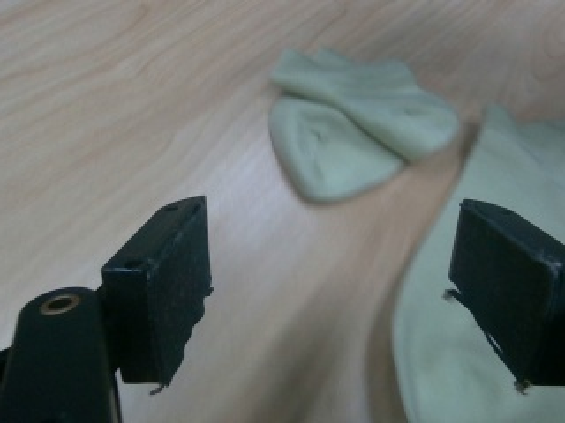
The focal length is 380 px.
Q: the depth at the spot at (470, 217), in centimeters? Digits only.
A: 9.2
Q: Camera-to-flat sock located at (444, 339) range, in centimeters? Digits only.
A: 14.6
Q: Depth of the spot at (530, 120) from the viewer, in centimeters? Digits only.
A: 21.4
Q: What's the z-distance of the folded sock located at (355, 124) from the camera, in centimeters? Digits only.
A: 20.3
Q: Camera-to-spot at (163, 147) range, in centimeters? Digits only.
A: 18.9
